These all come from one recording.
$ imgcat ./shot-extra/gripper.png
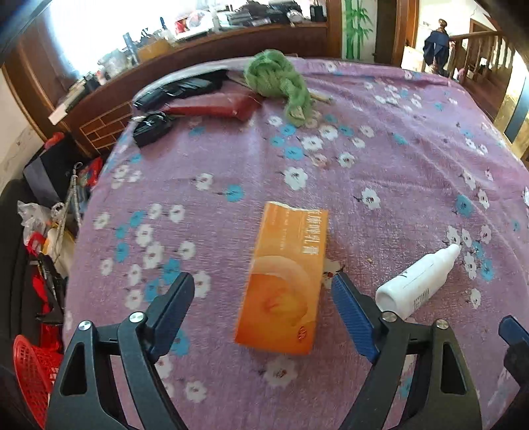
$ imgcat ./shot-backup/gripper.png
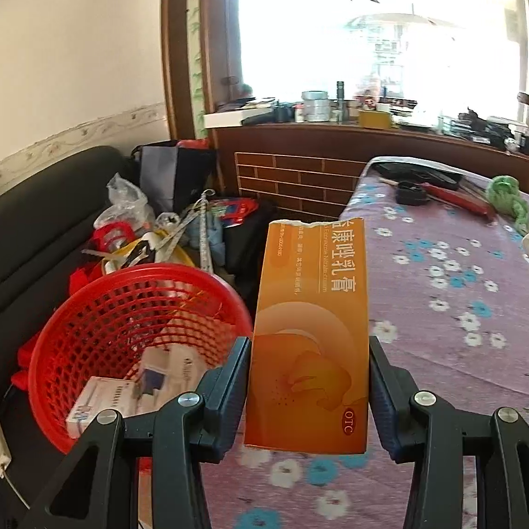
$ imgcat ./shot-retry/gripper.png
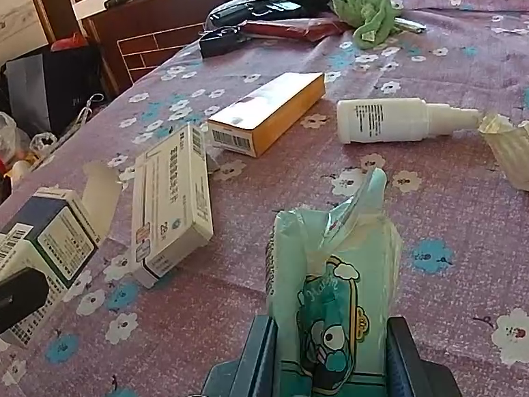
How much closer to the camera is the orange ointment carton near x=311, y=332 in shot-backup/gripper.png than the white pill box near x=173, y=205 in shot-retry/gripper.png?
0.115 metres.
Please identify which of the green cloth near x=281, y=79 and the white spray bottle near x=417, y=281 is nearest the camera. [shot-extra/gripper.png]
The white spray bottle.
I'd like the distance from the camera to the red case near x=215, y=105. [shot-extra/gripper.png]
0.246 metres.
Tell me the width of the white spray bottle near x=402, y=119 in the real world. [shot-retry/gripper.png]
0.030 metres.
